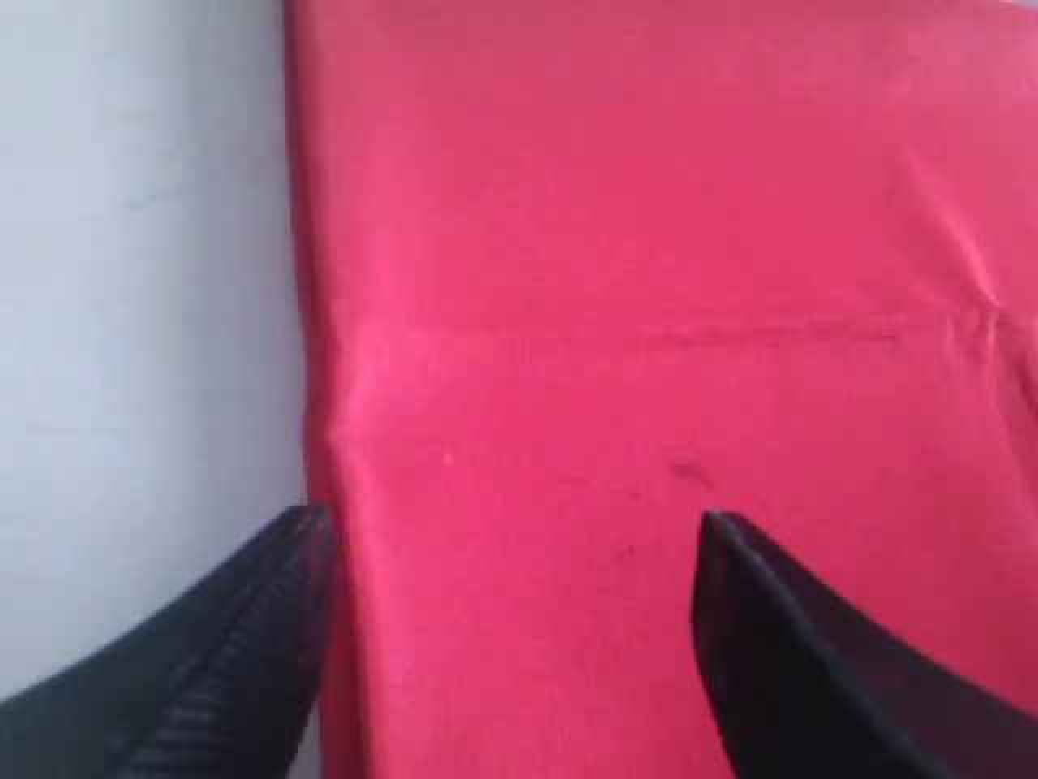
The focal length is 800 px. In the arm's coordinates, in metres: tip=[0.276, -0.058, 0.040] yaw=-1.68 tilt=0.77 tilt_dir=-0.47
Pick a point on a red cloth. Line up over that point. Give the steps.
Red cloth: pixel (542, 340)
Where the gripper would land: (432, 591)
Gap right in the image ~ 0.028 m
Gap up in the image ~ 0.063 m
Image right, in the arm's axes = (cos(yaw), sin(yaw)) = (cos(-1.68), sin(-1.68)) = (-0.109, -0.994)
Image up, in the arm's axes = (-sin(yaw), cos(yaw)) = (0.994, -0.109)
Move = gap right * image right + gap up * image up = 0.028 * (-0.109, -0.994) + 0.063 * (0.994, -0.109) = (0.060, -0.035) m
New position = tip + move = (0.276, -0.058) + (0.060, -0.035) = (0.336, -0.093) m
Distance to move = sqrt(0.060**2 + (-0.035)**2) = 0.069 m
Lined up already (within 0.02 m)? 0.069 >= 0.02, so no
